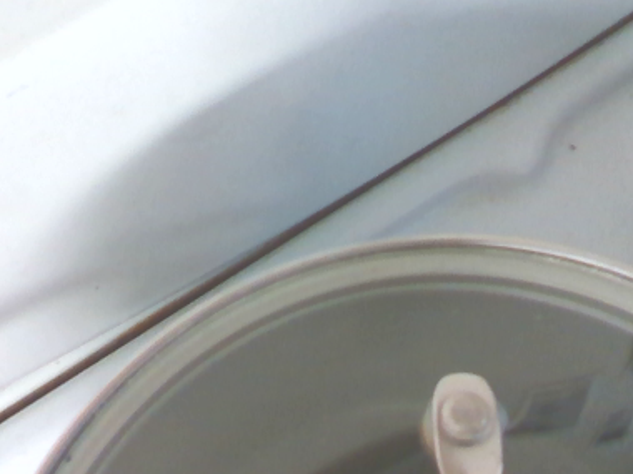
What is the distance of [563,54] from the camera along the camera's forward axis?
0.347 metres

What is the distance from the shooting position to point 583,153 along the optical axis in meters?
0.341

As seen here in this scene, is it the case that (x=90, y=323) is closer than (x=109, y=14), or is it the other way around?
(x=109, y=14)

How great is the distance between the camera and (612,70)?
0.352 metres

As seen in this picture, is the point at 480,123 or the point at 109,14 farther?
the point at 480,123

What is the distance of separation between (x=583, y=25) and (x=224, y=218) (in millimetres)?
137

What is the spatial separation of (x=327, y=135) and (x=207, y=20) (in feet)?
0.249

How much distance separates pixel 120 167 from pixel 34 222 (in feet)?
0.084

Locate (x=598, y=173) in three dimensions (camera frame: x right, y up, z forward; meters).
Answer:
(0.093, 0.021, 0.338)

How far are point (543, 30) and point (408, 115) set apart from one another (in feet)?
0.170

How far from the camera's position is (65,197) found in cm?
25.1

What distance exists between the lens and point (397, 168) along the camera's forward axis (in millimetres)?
341

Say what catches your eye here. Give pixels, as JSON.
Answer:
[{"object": "lid", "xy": [302, 439]}]

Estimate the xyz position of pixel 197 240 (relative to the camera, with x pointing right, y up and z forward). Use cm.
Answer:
(-3.6, -0.1, 30.5)

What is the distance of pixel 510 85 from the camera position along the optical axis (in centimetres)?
34.1

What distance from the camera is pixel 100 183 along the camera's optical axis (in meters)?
0.256

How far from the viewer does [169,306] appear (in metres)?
0.326
